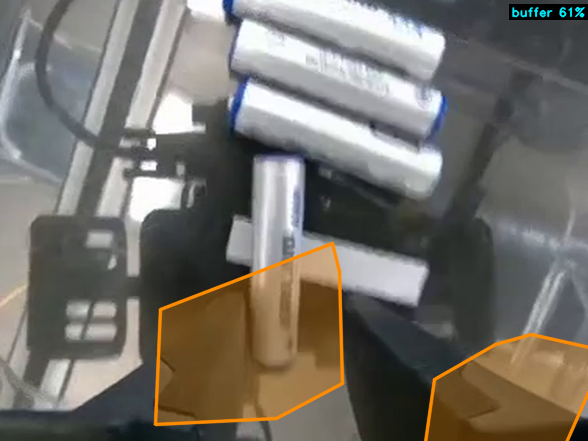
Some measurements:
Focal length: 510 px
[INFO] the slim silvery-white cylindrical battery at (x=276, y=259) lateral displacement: 0.4 cm to the left.
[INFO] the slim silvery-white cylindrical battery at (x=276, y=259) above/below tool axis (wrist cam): 1.6 cm up.
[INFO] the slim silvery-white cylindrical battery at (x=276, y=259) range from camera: 10.0 cm.
